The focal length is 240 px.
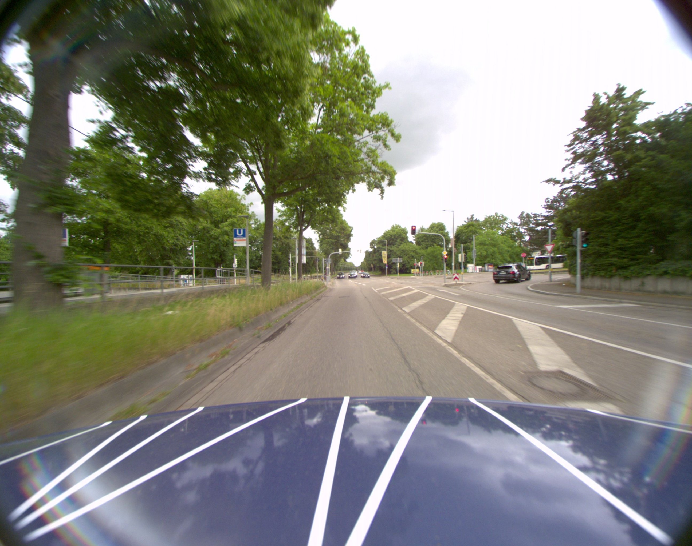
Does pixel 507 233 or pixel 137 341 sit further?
pixel 507 233

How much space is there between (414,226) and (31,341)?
27121 millimetres

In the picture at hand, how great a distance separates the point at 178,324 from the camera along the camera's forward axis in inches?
178

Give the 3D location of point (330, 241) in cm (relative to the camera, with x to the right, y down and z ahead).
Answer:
(-346, -713, 5031)

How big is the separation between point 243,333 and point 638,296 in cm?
1625

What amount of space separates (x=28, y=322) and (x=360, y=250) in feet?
158

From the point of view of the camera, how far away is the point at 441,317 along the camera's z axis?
813 cm

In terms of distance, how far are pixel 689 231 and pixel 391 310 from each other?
469 inches

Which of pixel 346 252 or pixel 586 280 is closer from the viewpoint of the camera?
pixel 586 280

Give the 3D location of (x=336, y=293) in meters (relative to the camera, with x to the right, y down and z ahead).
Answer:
(-0.90, 1.46, 20.49)

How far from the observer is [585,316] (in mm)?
7777

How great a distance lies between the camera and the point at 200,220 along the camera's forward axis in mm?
6668

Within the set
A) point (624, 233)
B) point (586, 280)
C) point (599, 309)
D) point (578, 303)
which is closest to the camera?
point (599, 309)

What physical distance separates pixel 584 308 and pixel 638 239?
5739 millimetres

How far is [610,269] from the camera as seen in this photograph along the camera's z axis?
12629 millimetres

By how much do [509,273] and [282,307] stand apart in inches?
801

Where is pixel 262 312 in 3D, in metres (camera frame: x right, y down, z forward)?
(-2.57, 1.11, 7.31)

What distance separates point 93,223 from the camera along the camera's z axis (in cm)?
423

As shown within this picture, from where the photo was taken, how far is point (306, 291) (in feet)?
46.8

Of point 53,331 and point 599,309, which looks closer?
point 53,331

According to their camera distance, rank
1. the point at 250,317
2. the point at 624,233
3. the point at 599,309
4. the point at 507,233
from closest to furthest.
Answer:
the point at 250,317 < the point at 599,309 < the point at 624,233 < the point at 507,233

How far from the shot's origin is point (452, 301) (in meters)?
11.9

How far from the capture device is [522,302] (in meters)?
11.0
